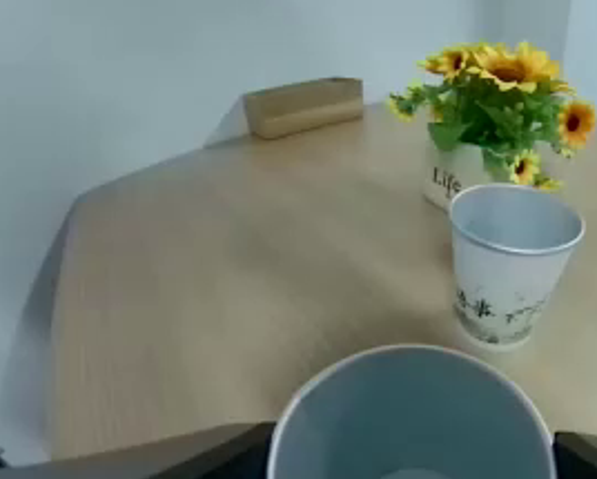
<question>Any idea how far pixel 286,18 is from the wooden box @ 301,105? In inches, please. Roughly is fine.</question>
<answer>Roughly 9 inches.</answer>
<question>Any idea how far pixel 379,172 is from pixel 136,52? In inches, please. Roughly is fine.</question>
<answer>Roughly 20 inches.</answer>
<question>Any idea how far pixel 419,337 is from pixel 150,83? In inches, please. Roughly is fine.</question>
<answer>Roughly 27 inches.</answer>
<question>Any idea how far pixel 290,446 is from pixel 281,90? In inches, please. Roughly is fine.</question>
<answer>Roughly 28 inches.</answer>
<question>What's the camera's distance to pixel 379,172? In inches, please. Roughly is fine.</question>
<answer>Roughly 17 inches.</answer>
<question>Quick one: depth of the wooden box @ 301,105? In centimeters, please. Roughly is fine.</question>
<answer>Roughly 69 centimeters.</answer>
